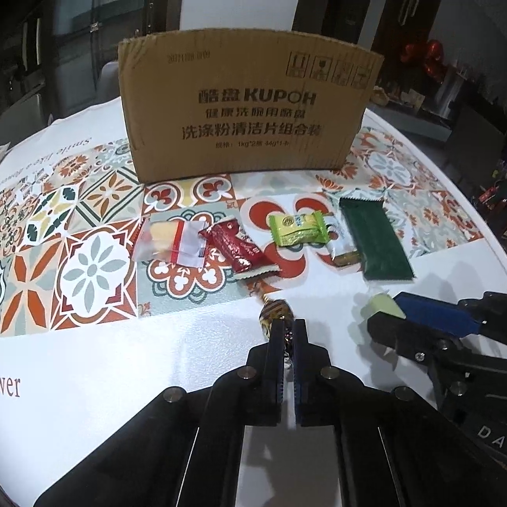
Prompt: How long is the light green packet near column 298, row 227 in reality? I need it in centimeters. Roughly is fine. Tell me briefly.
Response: Estimated 5 cm.

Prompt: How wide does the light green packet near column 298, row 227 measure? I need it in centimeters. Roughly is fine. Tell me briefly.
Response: I'd say 3 cm.

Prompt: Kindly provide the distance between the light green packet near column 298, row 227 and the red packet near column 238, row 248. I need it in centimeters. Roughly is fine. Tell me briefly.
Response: About 5 cm, straight-line.

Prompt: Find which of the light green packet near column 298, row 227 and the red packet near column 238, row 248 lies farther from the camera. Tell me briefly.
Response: Looks like the light green packet.

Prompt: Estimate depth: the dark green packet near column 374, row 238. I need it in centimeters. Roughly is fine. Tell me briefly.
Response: Approximately 20 cm.

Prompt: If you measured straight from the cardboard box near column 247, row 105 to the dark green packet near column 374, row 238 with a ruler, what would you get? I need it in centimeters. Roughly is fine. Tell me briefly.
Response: Straight line: 16 cm.

